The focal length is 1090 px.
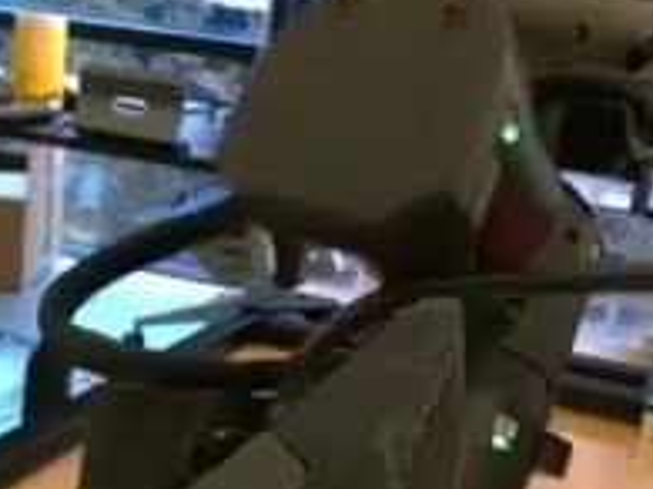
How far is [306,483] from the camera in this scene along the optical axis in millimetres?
69

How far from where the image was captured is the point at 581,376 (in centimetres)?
81.4

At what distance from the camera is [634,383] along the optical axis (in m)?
0.812

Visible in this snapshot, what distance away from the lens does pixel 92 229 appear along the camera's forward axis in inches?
139.94

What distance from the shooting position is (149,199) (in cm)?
346.5

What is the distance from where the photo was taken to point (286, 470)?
0.071 meters

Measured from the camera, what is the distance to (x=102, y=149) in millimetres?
2360
